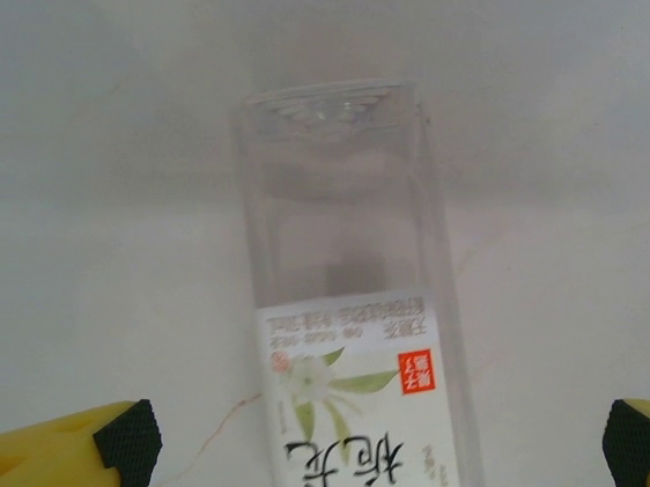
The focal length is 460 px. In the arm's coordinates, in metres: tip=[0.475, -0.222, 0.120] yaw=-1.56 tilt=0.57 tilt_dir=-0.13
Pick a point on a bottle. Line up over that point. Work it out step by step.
Bottle: pixel (342, 266)
Where the gripper would land: (365, 385)
Offset right in the image: about -0.006 m
Offset up in the image: about 0.041 m
Image right, in the arm's axes = (cos(yaw), sin(yaw)) = (cos(-1.56), sin(-1.56)) = (0.011, -1.000)
Image up, in the arm's axes = (-sin(yaw), cos(yaw)) = (1.000, 0.011)
Move = offset right * image right + offset up * image up = -0.006 * (0.011, -1.000) + 0.041 * (1.000, 0.011) = (0.041, 0.006) m
Goal = tip + move = (0.475, -0.222) + (0.041, 0.006) = (0.516, -0.216) m
Length of the move = sqrt(0.041^2 + 0.006^2) = 0.041 m
Lined up already (within 0.02 m)? 0.041 >= 0.02, so no
